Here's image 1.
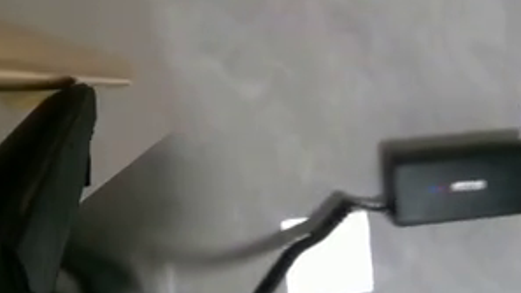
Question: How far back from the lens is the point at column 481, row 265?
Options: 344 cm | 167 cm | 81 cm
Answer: 81 cm

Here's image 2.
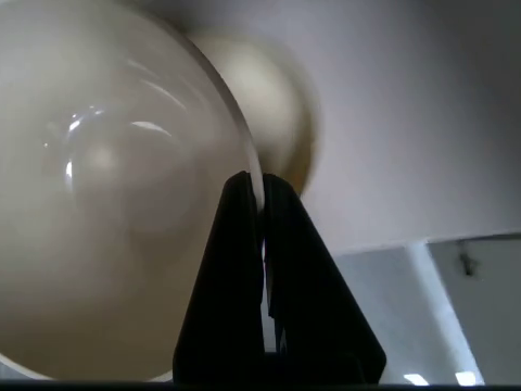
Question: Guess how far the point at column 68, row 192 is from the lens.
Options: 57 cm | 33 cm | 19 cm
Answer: 19 cm

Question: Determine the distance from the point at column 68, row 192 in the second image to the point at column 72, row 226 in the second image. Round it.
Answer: 2 cm

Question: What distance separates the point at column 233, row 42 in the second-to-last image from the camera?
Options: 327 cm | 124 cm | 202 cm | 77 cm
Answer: 77 cm

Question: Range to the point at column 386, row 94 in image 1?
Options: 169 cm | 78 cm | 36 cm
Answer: 78 cm

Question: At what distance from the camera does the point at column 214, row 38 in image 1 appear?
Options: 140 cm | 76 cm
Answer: 76 cm

